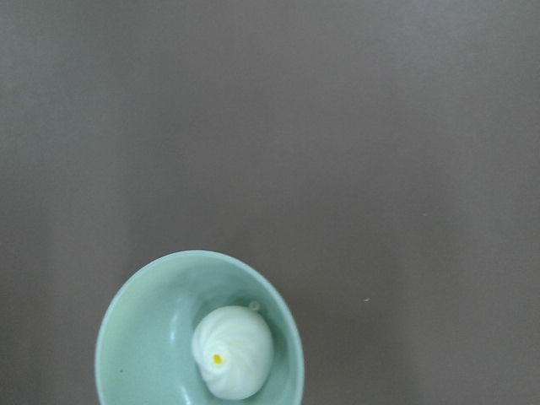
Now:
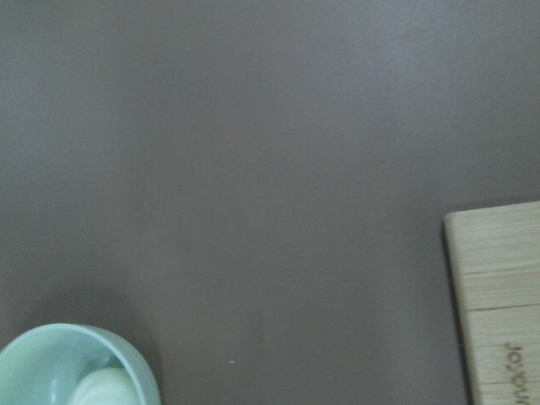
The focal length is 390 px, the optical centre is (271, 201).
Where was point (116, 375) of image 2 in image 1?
[243, 312]
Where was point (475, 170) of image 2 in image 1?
out of view
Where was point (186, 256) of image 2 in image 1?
[309, 188]
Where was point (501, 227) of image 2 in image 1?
out of view
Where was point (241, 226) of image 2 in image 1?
[371, 154]
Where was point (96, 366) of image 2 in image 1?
[213, 307]
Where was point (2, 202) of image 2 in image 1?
[100, 141]
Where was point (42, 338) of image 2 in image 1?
[167, 270]
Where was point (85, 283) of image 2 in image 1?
[195, 221]
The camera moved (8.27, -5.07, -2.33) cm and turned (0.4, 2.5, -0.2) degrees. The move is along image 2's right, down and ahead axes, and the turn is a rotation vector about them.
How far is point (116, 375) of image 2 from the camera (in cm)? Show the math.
Match in image 1: (243, 312)
Lens distortion: small
Without the rotation = (243, 312) rotated by (-0.4, -2.5, 0.2) degrees = (225, 315)
Disparity in x = 225 - 116 = 109 px
Pixels from centre = 225 - 271 = -46 px
Depth = (focal length × move right - pixels from centre × move ahead) / disparity = (390 × 8.27 - (-46) × (-2.33)) / 109 = (3225.3 - 107.18) / 109 = 3118.12 / 109 = 28.6 cm
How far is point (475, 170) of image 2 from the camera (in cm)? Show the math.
Match in image 1: out of view, so can't triangulate
Depth ≈ 27.7 cm
